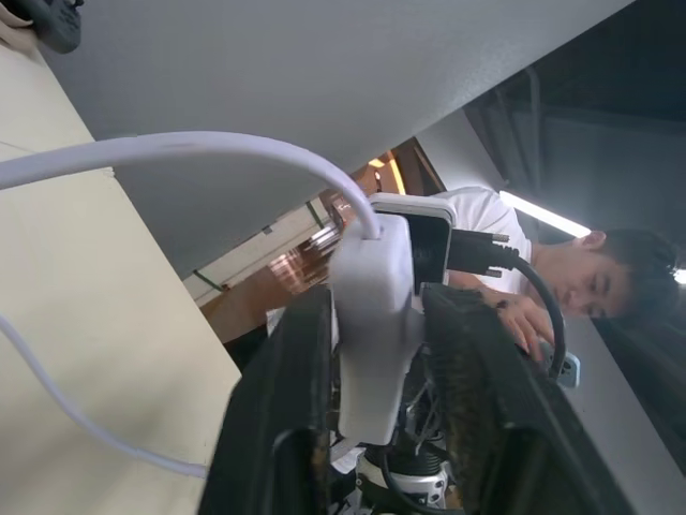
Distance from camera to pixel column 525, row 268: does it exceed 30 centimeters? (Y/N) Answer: N
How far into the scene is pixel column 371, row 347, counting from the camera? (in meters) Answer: 0.095 meters from the camera.
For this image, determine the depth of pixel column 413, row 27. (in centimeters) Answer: It's 84.9 centimeters away.
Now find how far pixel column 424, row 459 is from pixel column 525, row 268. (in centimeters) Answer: ~17.4 centimeters
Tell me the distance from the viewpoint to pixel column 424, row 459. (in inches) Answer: About 11.8 inches from the camera.
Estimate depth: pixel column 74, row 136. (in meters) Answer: It's about 0.508 meters away.
